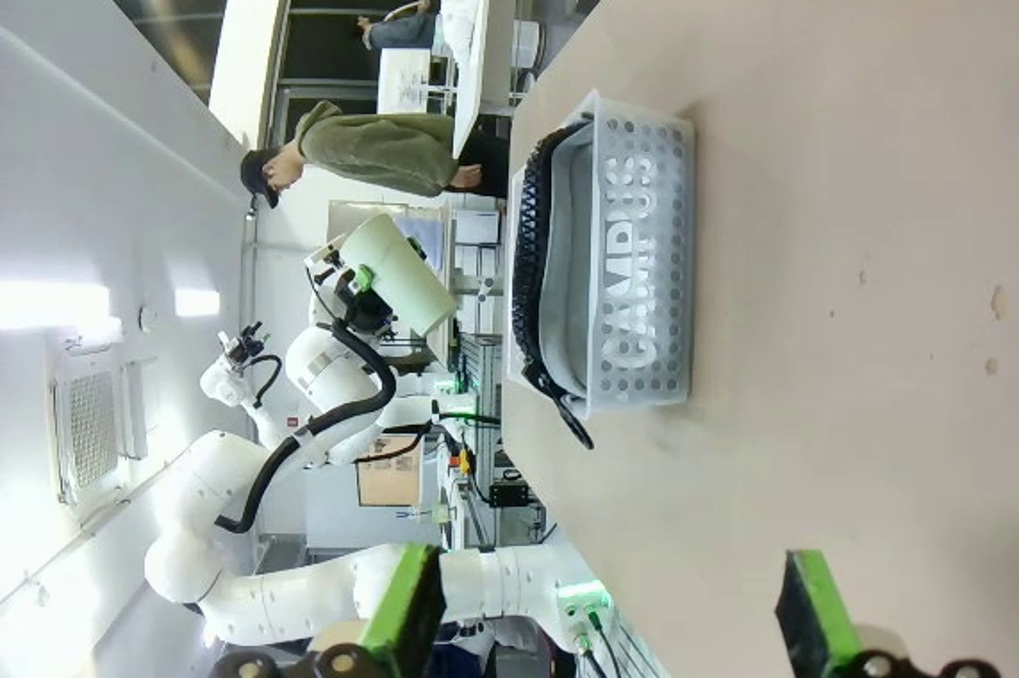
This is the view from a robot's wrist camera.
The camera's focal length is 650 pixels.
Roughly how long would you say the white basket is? 19.8 cm
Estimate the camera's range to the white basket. 42.7 cm
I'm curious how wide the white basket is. 9.6 cm
